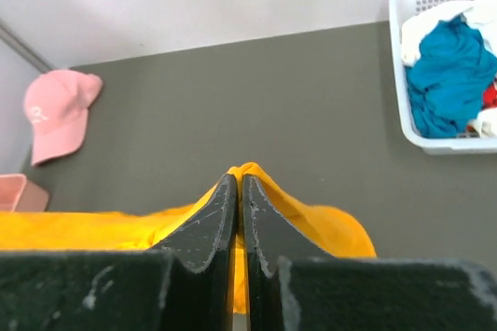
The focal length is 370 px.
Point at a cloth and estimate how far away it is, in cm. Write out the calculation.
Pixel: (451, 75)
Edge pixels: (416, 62), (481, 97)
Size in pixels = sqrt((481 - 416)^2 + (97 - 62)^2) = 74 px
True size: about 10.9 cm
Distance = focal length * true size / size in pixels = 370 * 10.9 / 74 = 54.5 cm
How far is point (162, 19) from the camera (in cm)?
87.6
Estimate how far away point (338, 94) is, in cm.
73.5
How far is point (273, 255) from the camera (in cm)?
7.2
